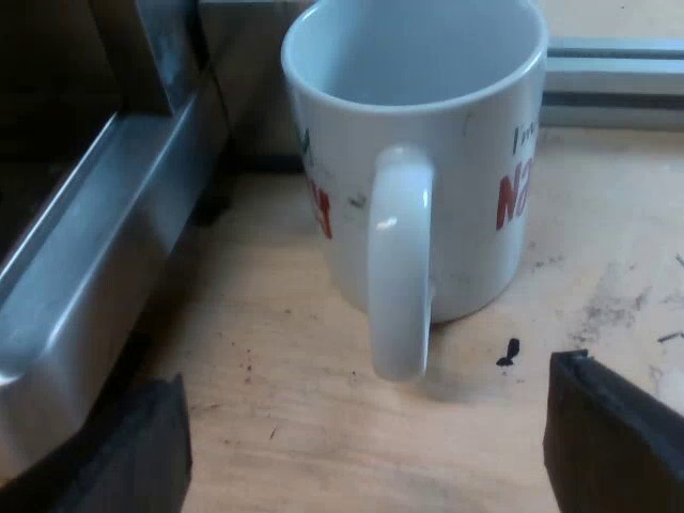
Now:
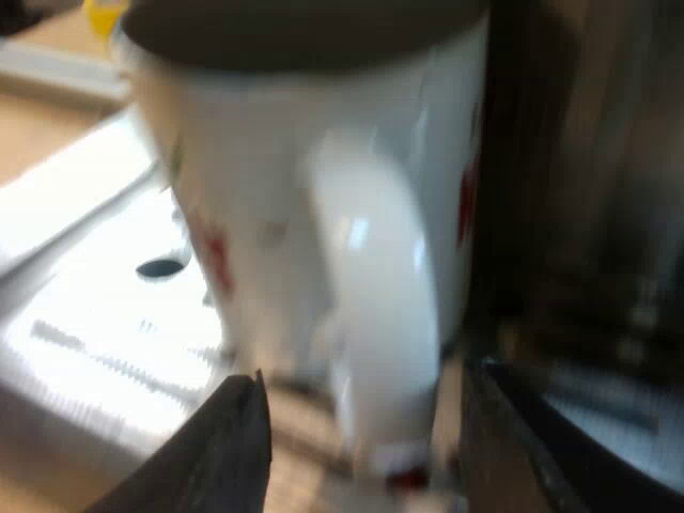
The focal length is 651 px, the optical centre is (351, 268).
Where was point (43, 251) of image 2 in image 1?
out of view
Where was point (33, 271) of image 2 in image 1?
out of view
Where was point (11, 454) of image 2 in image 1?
out of view
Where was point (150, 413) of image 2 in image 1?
out of view
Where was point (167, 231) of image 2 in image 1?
out of view
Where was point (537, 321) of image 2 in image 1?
out of view
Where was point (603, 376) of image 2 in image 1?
out of view
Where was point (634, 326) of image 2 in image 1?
out of view
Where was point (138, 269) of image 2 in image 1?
out of view
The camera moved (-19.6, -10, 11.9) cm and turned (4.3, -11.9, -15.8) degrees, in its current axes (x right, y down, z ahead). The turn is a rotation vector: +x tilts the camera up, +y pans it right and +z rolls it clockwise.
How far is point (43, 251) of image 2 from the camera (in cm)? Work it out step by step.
In image 1: out of view, so can't triangulate
Estimated depth ≈ 24.2 cm
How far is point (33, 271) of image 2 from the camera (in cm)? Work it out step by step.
In image 1: out of view, so can't triangulate
Estimated depth ≈ 23.2 cm
